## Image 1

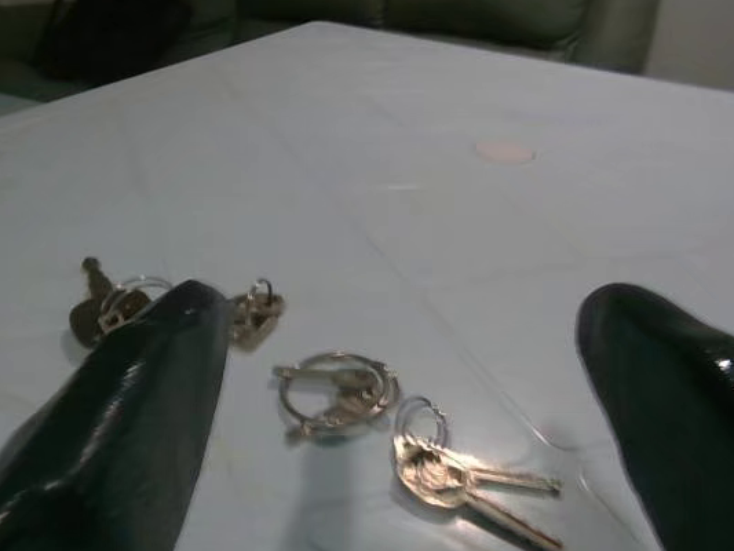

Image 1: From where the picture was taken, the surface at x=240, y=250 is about 289 mm away.
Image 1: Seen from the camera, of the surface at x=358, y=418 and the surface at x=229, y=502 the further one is the surface at x=358, y=418.
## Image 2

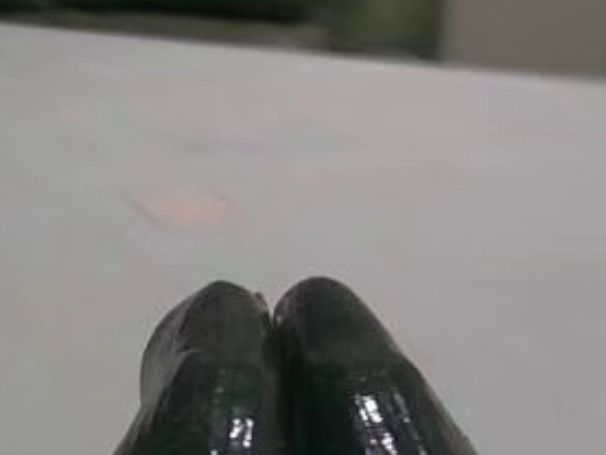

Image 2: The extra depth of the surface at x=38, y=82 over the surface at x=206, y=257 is 381 mm.
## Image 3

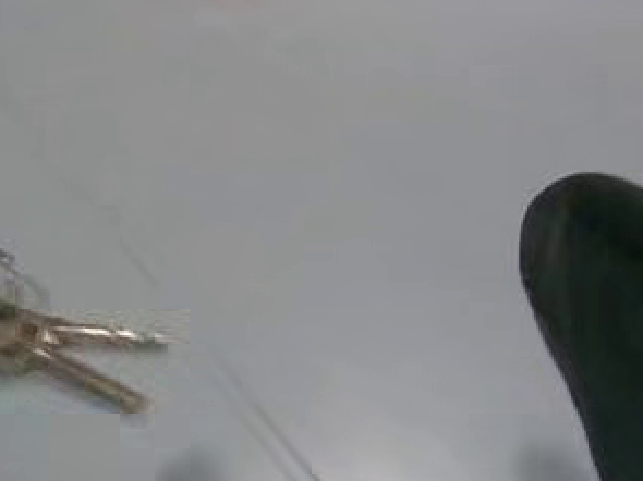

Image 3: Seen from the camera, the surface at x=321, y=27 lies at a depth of 429 mm.
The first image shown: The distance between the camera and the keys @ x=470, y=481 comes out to 180 mm.
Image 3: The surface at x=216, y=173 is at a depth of 301 mm.
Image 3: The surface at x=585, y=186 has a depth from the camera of 101 mm.
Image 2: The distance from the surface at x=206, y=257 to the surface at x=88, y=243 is 57 mm.
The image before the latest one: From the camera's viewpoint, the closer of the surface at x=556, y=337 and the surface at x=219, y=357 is the surface at x=219, y=357.
